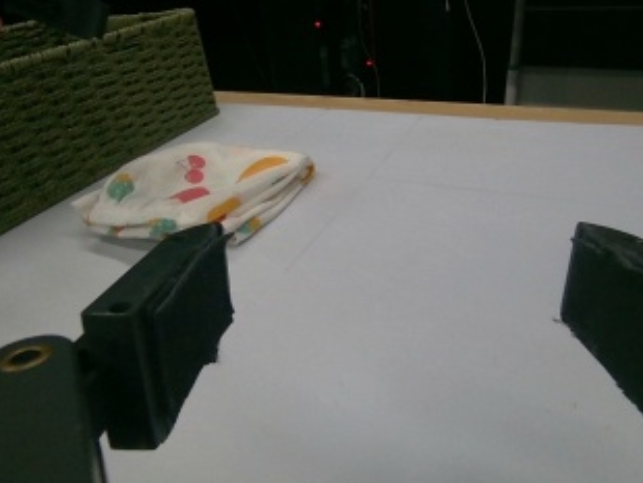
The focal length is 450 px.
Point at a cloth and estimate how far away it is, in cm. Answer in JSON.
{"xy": [198, 183], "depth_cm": 37.5}
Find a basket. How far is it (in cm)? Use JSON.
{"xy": [50, 104], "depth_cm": 38.1}
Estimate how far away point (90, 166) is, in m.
0.414
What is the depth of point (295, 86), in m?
1.808
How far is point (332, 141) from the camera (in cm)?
44.9
